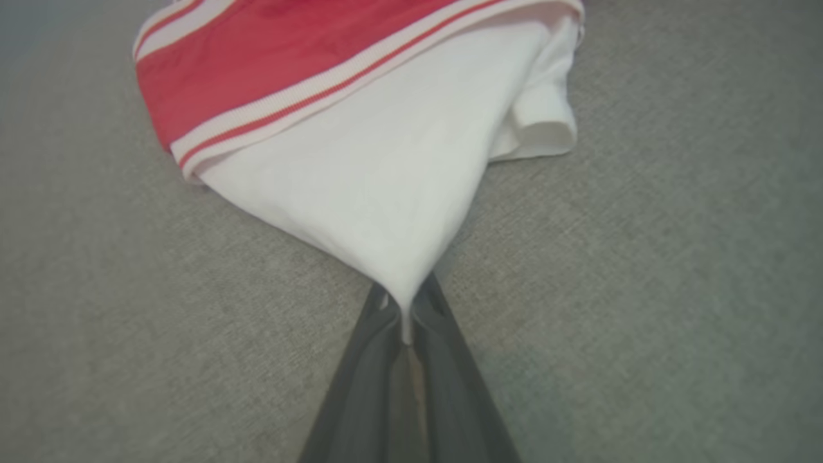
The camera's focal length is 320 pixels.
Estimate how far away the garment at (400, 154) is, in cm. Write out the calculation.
Real size ≈ 13.1 cm
Edge pixels: (172, 154), (557, 154)
Size in the image = 557 - 172 = 385 px
Depth = focal length · real size / size in the image = 320 · 13.1 / 385 = 10.9 cm
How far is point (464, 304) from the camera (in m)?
0.093
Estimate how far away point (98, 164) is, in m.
0.122
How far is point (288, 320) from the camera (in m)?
0.094
